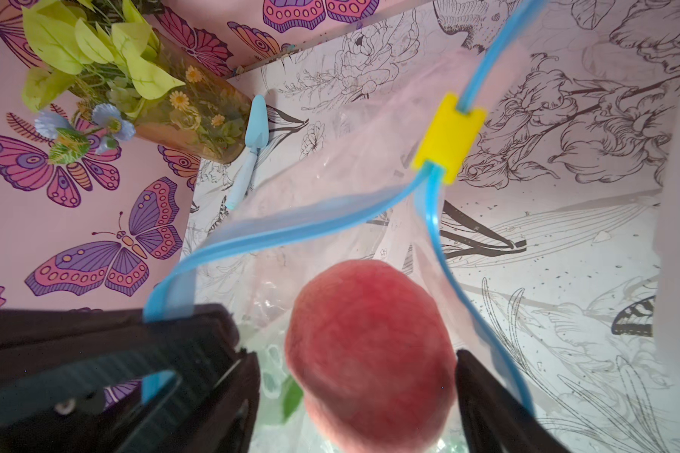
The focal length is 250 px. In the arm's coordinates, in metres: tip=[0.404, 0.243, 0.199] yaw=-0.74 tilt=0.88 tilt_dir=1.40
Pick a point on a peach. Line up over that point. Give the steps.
Peach: at (368, 352)
Spot straight below the gripper: (358, 367)
Gap right in the picture ≈ 0.010 m
Gap up in the picture ≈ 0.008 m
Picture right, in the arm's axes = (cos(yaw), sin(yaw)) = (cos(-0.74), sin(-0.74)) = (0.738, -0.674)
Picture up, in the arm's axes = (-sin(yaw), cos(yaw)) = (0.674, 0.738)
Move = gap right × picture right + gap up × picture up = 0.010 × (0.738, -0.674) + 0.008 × (0.674, 0.738) = (0.013, -0.001) m
Goal = tip + move = (0.404, 0.243) + (0.013, -0.001) = (0.417, 0.242) m
Length of the move = √(0.013² + (-0.001)²) = 0.013 m
Lined up to begin with (within 0.02 m)? 0.013 < 0.02, so yes
